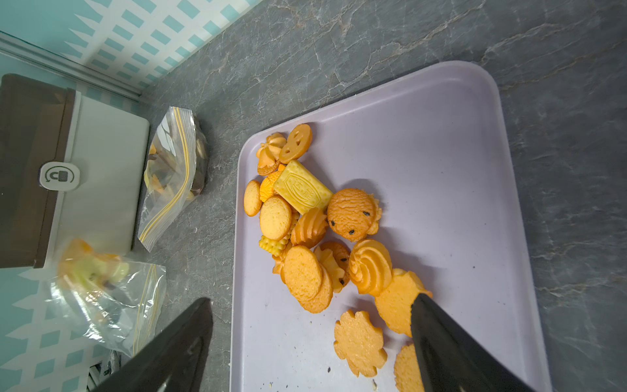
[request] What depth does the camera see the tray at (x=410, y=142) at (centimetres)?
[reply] roughly 18.4 centimetres
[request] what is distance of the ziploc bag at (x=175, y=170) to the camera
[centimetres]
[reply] roughly 31.3 centimetres
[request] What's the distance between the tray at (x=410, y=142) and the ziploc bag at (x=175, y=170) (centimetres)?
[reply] roughly 30.4 centimetres
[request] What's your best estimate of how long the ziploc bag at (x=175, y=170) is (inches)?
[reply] roughly 5.4 inches
